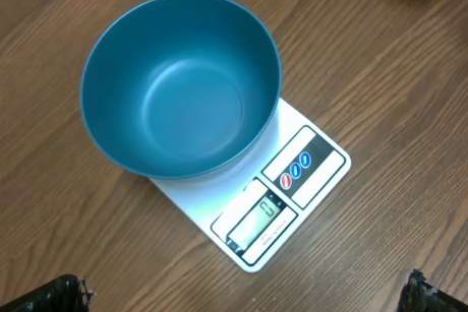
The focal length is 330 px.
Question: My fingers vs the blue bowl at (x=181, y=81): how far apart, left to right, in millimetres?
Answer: My estimate is 64 millimetres to the left.

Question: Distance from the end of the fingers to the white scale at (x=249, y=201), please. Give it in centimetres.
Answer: Something like 22.3 centimetres.

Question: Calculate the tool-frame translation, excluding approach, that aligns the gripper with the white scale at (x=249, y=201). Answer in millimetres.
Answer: Shift 4 millimetres to the right and 89 millimetres down.

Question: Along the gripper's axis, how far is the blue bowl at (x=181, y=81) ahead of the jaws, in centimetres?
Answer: Approximately 27.0 centimetres.

